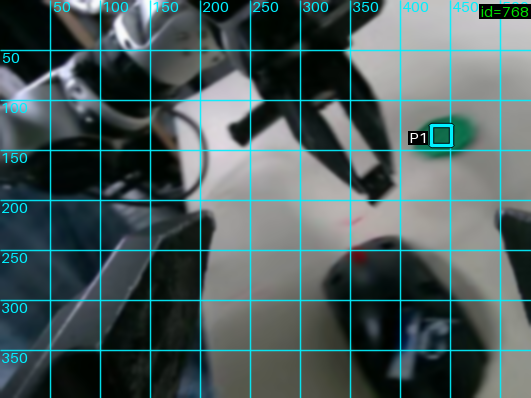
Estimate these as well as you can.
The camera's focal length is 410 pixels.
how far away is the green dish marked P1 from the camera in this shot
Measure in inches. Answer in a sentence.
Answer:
Seen from the camera, the green dish marked P1 lies at a depth of 12.5 inches.
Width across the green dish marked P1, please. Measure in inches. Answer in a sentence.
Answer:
Edge to edge, the green dish marked P1 spans 1.9 inches.
